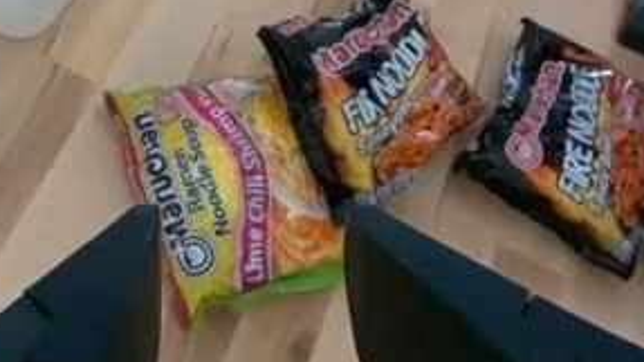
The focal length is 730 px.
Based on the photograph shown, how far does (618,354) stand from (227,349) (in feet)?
1.115

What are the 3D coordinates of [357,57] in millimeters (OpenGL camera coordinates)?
(20, 73, -434)

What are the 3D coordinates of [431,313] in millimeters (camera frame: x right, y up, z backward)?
(11, -14, -81)

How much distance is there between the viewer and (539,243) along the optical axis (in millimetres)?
496

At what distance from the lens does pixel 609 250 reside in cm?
49.0

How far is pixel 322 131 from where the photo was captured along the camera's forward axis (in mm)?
413

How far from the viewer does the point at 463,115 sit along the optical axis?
46.4 cm

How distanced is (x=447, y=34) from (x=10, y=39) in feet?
0.993

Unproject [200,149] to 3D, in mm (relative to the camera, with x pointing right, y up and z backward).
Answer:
(-66, 17, -388)

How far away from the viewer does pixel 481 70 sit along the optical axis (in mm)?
534

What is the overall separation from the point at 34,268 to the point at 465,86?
285 millimetres

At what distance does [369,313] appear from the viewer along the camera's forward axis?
0.099 metres

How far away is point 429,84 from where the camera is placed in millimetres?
453

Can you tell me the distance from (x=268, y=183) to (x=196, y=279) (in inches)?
2.57

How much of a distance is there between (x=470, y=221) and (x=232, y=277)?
0.177m

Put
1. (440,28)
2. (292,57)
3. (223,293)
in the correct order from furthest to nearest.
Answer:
(440,28)
(292,57)
(223,293)

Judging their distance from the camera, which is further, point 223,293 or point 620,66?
point 620,66

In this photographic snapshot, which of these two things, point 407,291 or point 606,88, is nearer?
point 407,291

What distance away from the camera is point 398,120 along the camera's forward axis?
433 millimetres

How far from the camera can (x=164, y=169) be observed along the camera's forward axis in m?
0.381

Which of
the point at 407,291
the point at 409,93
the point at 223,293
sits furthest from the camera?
the point at 409,93

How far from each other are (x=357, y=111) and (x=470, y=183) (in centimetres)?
11.4
